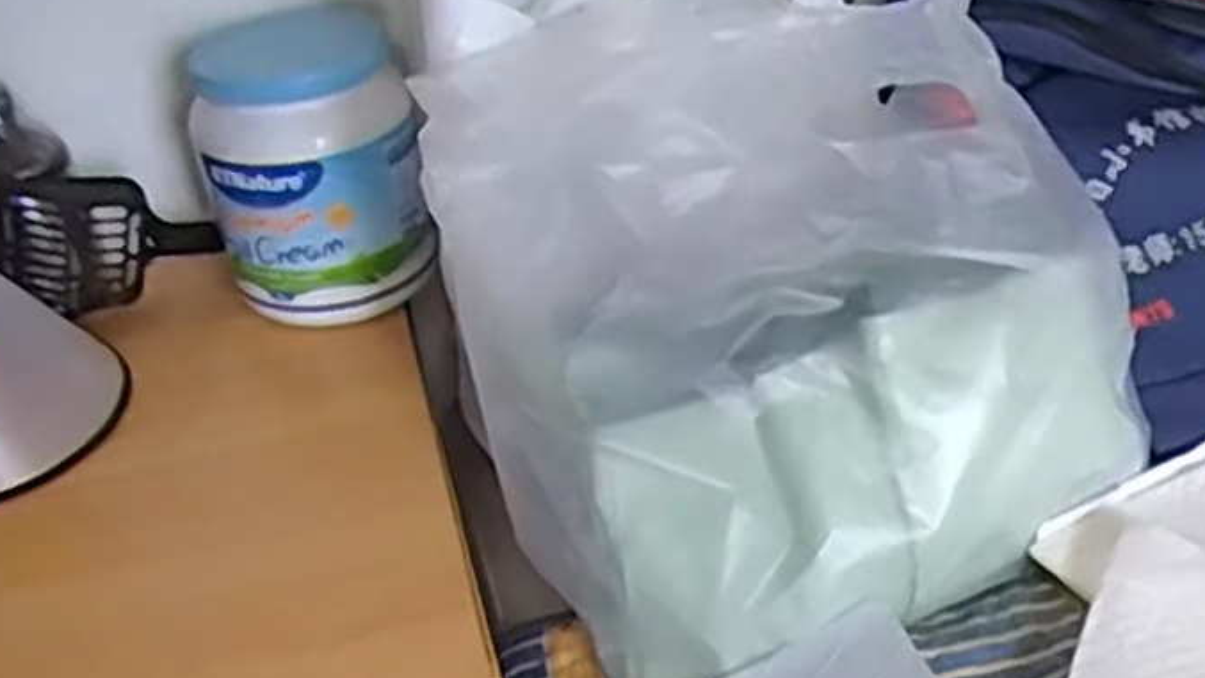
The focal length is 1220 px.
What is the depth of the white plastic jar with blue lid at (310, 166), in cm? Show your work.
Edge pixels: (310, 6), (310, 327)
True size ≈ 21.0 cm
Apparent size = 327 − 6 = 321 px
Depth = focal length × true size / apparent size = 1220 × 21.0 / 321 = 79.8 cm
